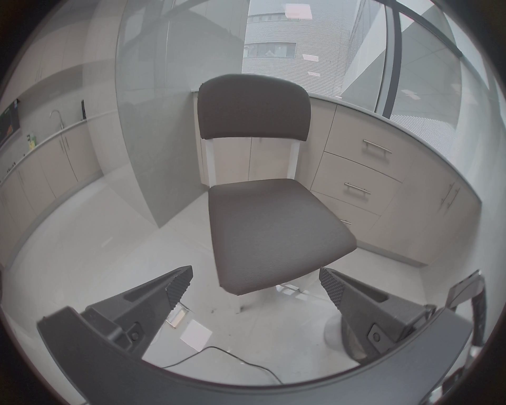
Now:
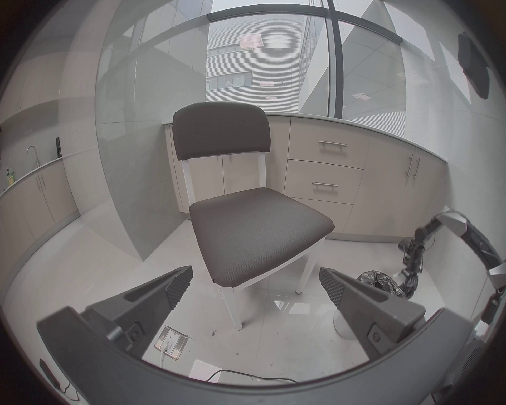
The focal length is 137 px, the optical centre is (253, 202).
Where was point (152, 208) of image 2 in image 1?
[173, 178]
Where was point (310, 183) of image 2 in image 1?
[341, 182]
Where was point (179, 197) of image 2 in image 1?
[202, 169]
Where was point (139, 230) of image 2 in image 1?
[158, 199]
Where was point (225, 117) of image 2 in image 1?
[261, 95]
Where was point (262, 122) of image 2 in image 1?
[302, 106]
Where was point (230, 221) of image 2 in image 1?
[249, 218]
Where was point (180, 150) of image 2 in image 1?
[204, 128]
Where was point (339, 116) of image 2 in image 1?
[388, 113]
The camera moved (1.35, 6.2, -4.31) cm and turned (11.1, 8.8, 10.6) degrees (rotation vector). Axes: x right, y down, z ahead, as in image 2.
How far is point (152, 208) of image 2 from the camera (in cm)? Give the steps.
In image 1: (173, 178)
Lens distortion: too large to triangulate
Estimated depth ~ 74.7 cm
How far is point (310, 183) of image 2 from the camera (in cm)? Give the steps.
In image 1: (341, 182)
Lens distortion: too large to triangulate
Estimated depth ~ 74.0 cm
